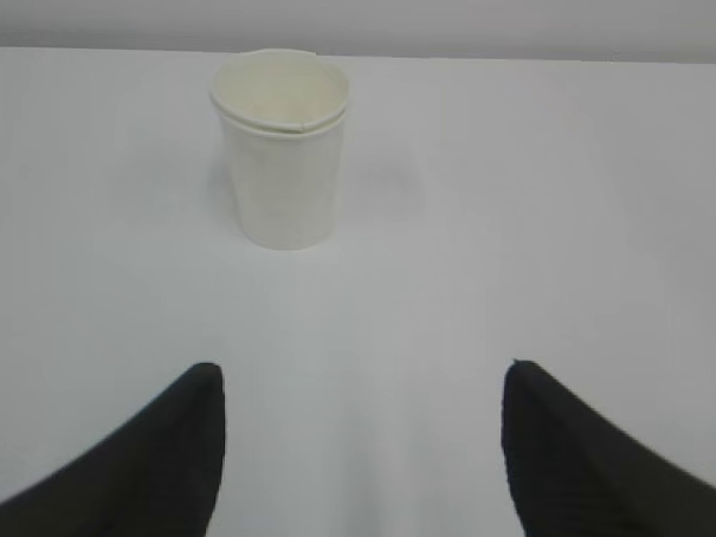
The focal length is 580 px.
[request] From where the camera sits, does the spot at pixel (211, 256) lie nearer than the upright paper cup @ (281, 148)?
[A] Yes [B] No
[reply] B
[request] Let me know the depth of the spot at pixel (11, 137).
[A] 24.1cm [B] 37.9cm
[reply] B
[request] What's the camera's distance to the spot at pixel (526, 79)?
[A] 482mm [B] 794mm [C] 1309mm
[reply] A
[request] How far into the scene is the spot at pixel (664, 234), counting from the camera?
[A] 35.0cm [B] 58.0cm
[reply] A
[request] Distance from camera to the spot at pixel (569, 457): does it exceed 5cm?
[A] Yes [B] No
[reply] A
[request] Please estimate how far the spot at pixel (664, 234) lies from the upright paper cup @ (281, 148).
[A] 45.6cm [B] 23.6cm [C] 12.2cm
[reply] B
